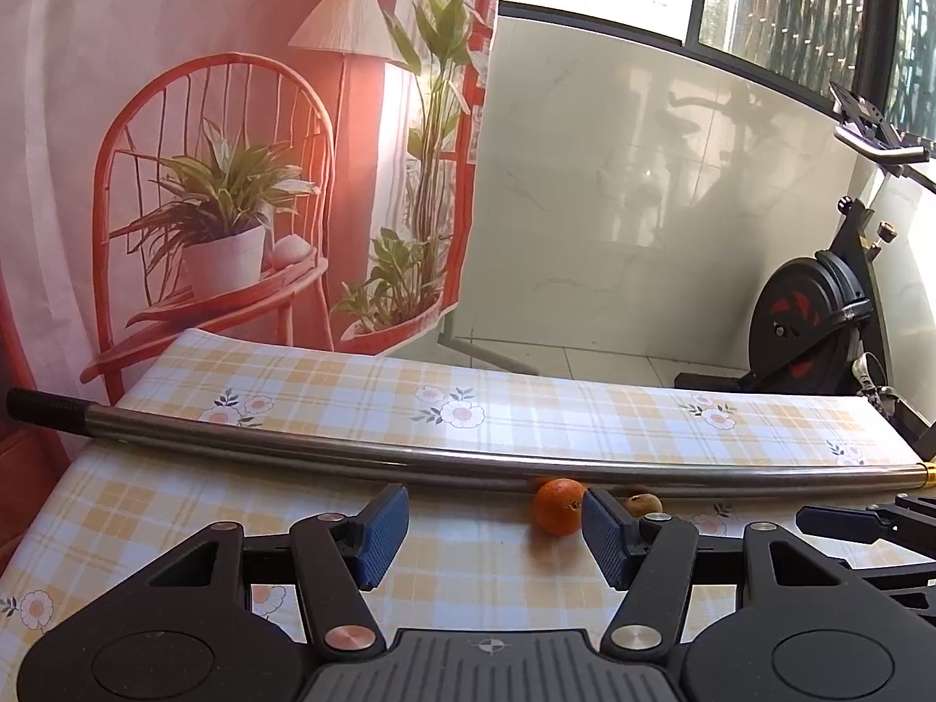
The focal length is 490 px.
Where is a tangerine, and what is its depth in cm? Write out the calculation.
Pixel: (557, 502)
Edge pixels: (553, 535), (561, 478)
Size in the image = √((561 − 553)² + (535 − 478)²) = 58 px
Real size ≈ 3.8 cm
Distance from the camera = focal length × real size ÷ size in the image = 490 × 3.8 ÷ 58 = 32.1 cm
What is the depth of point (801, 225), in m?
1.329
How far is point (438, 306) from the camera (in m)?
1.165
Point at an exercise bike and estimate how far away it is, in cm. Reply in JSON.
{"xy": [817, 338], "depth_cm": 105.3}
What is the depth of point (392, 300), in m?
1.000
